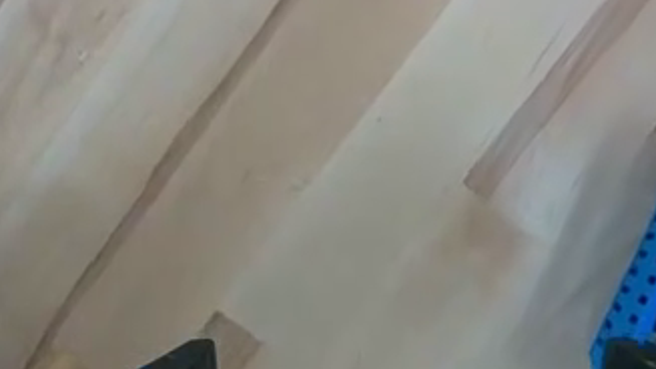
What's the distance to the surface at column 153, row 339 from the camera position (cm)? 25.5 cm
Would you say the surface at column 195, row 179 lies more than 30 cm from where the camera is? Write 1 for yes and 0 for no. 0
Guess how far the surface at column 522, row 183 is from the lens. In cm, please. 24.5 cm
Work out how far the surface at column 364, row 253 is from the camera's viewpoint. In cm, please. 24.9 cm
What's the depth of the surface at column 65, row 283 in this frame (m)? 0.257 m
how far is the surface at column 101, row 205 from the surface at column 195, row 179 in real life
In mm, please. 38 mm
